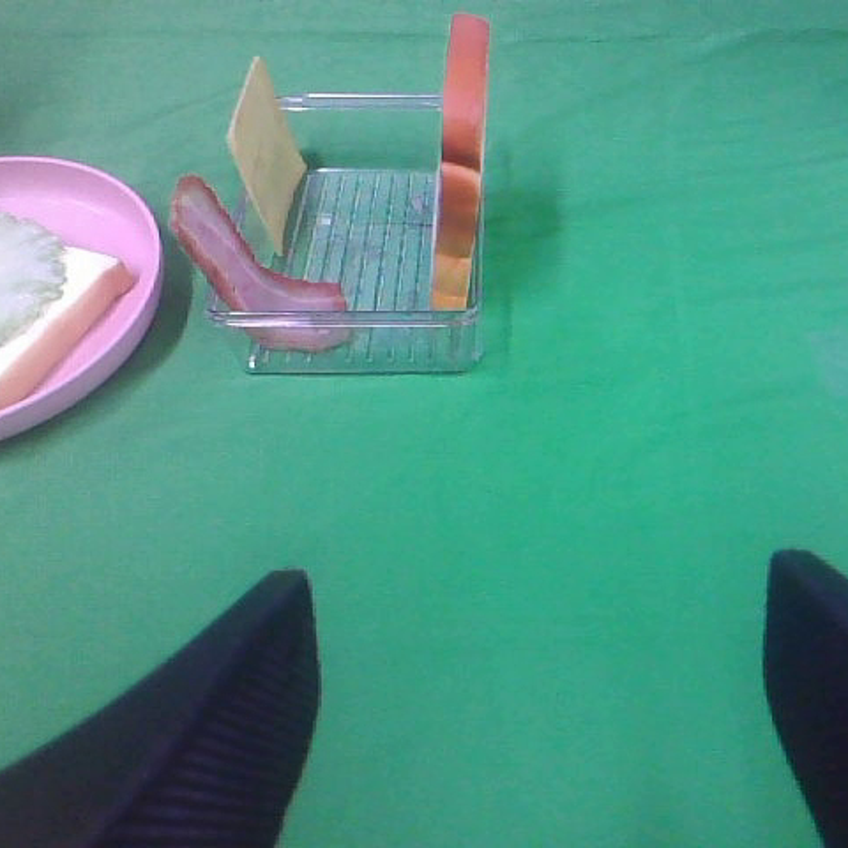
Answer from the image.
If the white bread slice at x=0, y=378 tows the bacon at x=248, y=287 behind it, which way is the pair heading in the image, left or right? Left
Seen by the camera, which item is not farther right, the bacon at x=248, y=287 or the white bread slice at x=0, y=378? The white bread slice
